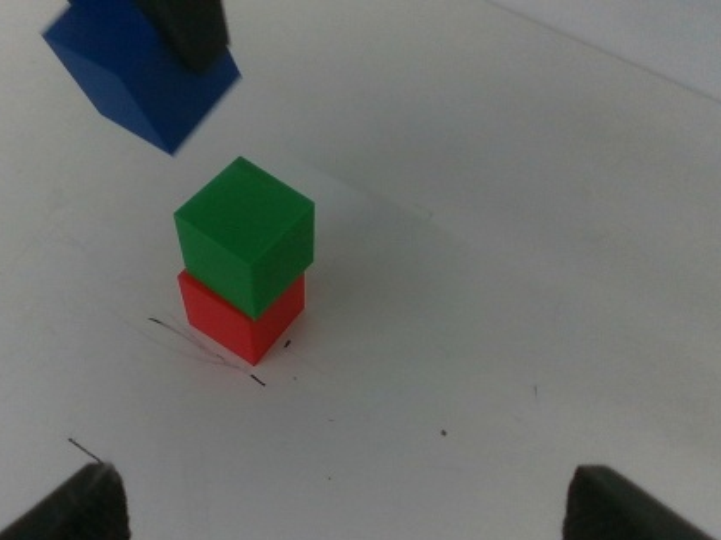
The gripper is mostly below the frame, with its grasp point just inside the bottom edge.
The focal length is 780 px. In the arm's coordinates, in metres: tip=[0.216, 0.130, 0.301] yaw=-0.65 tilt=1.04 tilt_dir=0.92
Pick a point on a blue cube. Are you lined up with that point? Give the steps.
Blue cube: at (140, 85)
Spot straight below the gripper: below the picture
Offset right in the picture: about -0.067 m
Offset up in the picture: about 0.196 m
Picture right, in the arm's axes = (cos(yaw), sin(yaw)) = (cos(-0.65), sin(-0.65)) = (0.796, -0.605)
Picture up, in the arm's axes = (-sin(yaw), cos(yaw)) = (0.605, 0.796)
Move = offset right * picture right + offset up * picture up = -0.067 * (0.796, -0.605) + 0.196 * (0.605, 0.796) = (0.065, 0.197) m
Goal = tip + move = (0.216, 0.130) + (0.065, 0.197) = (0.281, 0.327) m
Distance to move = sqrt(0.065^2 + 0.197^2) = 0.207 m
Lined up (within 0.02 m)? 0.207 >= 0.02, so no
